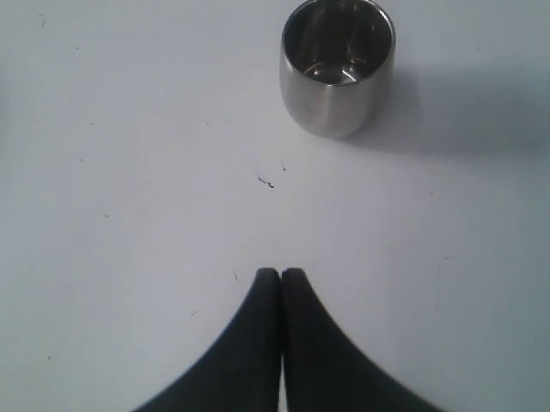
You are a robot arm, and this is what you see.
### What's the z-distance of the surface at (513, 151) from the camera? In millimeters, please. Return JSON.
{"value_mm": 301}

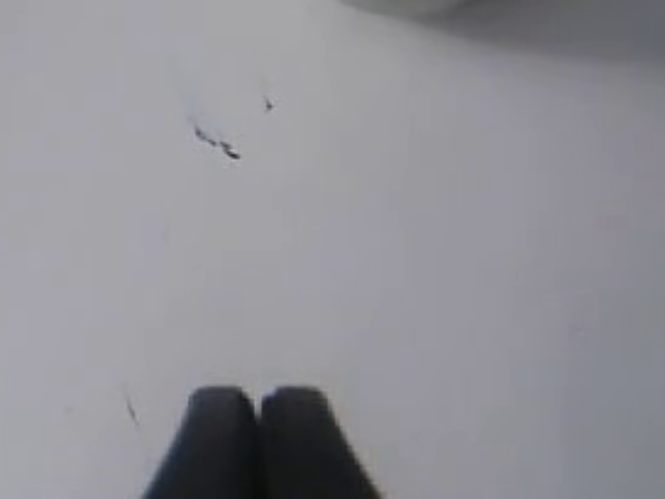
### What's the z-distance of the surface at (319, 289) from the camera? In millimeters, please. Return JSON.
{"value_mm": 293}

